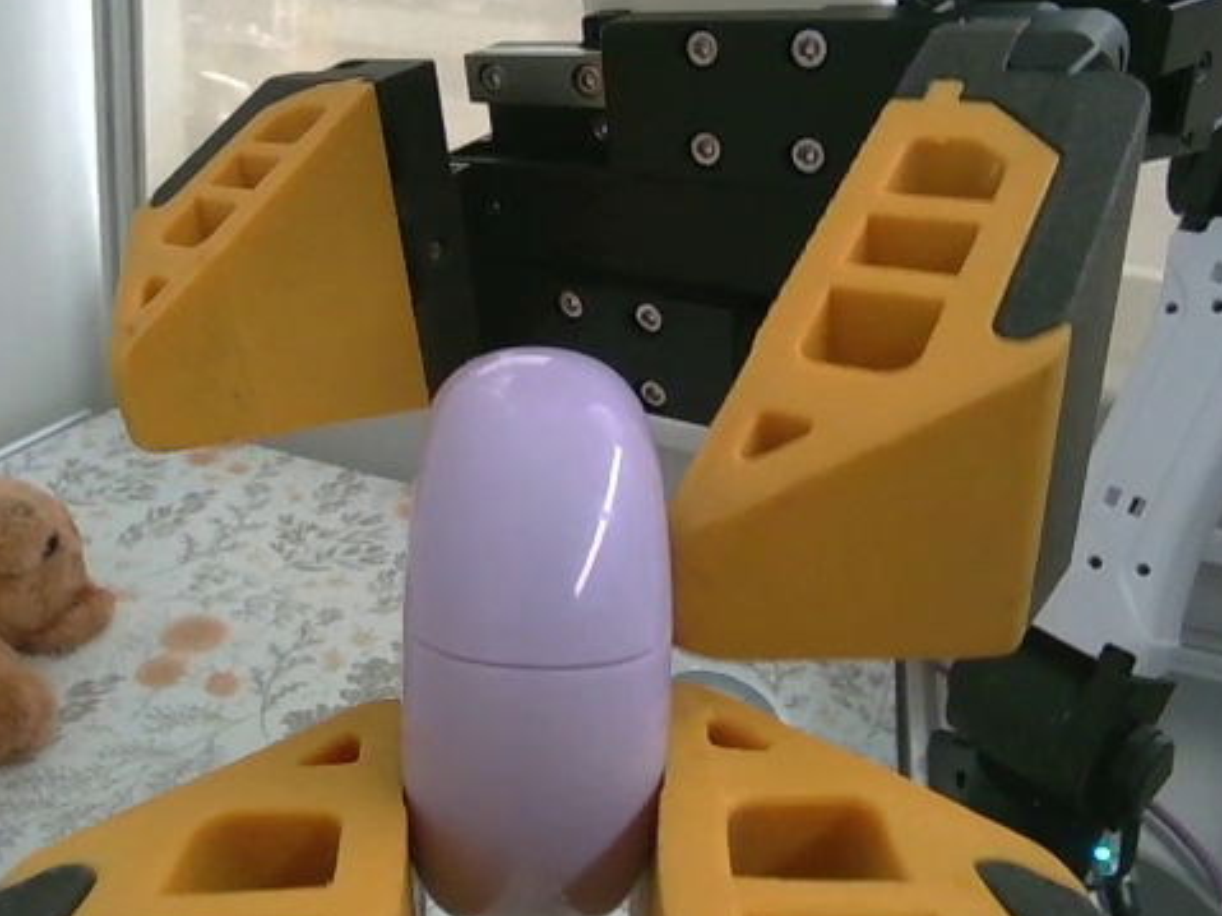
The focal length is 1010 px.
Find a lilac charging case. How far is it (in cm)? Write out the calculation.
Location: (539, 605)
Opposite edges: (404, 642), (669, 642)
Apparent size = 669 - 404 = 265 px
True size: about 1.9 cm
Distance = focal length * true size / apparent size = 1010 * 1.9 / 265 = 7.2 cm
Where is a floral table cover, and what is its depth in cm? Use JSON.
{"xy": [251, 562], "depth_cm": 71.9}
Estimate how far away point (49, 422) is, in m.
0.951
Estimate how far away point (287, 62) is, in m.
0.882
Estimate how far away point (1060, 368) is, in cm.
8.3
